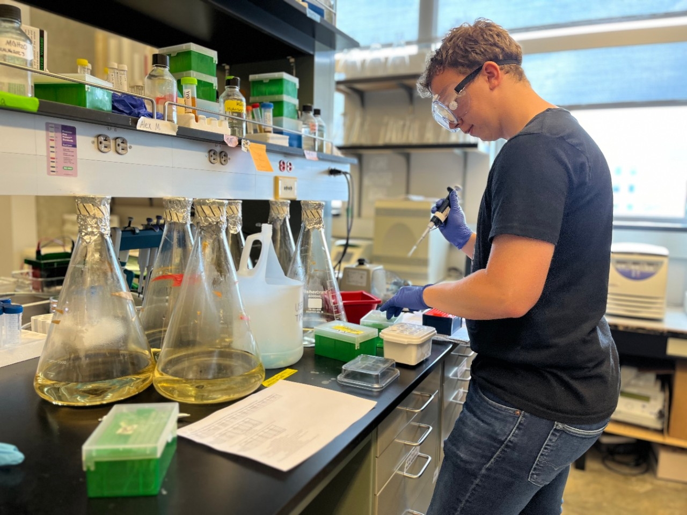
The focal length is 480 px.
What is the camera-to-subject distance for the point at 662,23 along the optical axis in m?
2.68

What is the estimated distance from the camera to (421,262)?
2.80m

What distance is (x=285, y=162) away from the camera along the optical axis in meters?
1.53

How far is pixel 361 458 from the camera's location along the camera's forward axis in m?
0.93

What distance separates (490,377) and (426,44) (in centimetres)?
288

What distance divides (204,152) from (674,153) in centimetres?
283

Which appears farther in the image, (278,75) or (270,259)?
(278,75)

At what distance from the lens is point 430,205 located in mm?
2762

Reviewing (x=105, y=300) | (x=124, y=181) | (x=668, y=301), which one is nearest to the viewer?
(x=105, y=300)

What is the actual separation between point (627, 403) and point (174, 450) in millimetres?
2448

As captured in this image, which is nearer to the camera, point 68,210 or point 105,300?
point 105,300

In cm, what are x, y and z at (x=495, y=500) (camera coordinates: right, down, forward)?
(30, 48, 94)

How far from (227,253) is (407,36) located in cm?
286

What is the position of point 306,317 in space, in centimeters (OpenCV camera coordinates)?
(-10, 16, 131)

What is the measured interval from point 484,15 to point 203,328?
3.02 m

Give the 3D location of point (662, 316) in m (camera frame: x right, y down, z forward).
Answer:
(1.56, 0.29, 2.34)

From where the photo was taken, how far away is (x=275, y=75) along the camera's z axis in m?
1.58

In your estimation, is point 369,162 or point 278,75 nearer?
point 278,75

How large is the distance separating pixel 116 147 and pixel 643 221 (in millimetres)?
3014

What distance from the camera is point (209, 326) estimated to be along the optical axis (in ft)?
3.08

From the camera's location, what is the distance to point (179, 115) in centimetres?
118

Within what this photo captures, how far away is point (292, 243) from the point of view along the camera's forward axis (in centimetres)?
140

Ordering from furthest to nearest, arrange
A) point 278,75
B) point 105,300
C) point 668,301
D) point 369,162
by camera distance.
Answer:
1. point 369,162
2. point 668,301
3. point 278,75
4. point 105,300
